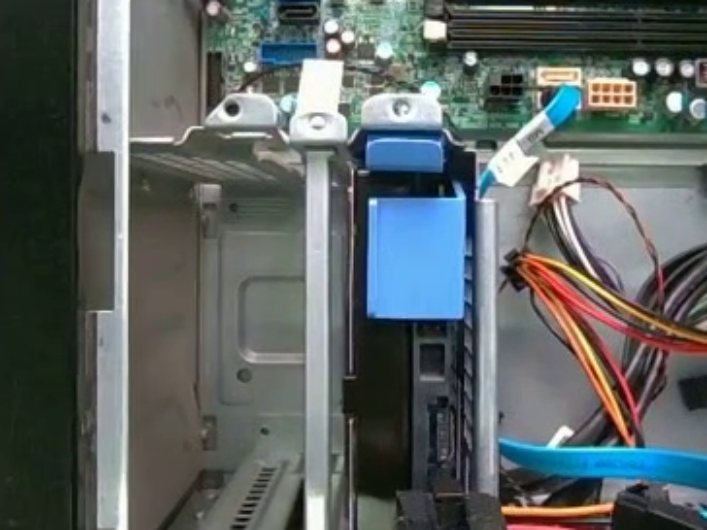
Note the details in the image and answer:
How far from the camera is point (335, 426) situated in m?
0.176

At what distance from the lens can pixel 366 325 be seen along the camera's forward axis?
6.79 inches

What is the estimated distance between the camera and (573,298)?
251 millimetres

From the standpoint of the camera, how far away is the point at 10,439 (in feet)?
0.515

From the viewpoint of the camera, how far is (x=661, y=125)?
30.3 cm

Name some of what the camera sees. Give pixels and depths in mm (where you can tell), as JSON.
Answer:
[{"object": "disk", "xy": [414, 249], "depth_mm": 168}, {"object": "blue flat cable", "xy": [665, 463]}]

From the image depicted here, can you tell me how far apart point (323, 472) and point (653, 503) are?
3.01 inches

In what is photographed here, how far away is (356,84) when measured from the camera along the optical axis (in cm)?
30.7

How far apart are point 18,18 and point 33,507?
0.097 metres

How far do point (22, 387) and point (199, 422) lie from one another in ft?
0.547

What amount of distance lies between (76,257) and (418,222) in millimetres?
70

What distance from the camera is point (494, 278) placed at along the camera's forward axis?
7.07 inches

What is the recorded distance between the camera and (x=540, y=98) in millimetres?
298

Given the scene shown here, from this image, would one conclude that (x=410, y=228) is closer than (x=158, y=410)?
Yes

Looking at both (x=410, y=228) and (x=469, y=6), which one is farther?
(x=469, y=6)

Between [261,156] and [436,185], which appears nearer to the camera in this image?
[436,185]

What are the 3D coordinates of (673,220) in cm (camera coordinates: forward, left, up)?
(31.4, -13.5, 1.9)

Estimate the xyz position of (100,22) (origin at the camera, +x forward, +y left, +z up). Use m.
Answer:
(0.159, 0.052, 0.050)
